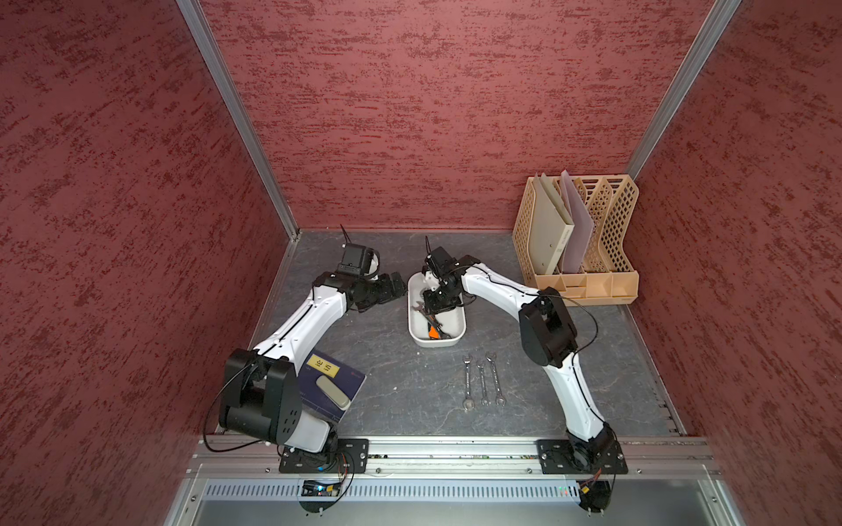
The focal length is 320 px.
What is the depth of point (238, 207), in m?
0.922
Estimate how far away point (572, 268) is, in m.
1.037
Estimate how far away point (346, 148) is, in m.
0.994
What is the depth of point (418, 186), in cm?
110.9
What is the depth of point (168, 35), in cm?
67.6
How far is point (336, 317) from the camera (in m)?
0.588
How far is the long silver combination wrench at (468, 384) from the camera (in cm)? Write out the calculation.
Edges: (468, 357), (468, 411)
True span ≈ 14.1 cm
Apparent span = 411 - 357 = 54 px
Depth = focal length × true span / apparent span = 320 × 14.1 / 54 = 83.6 cm
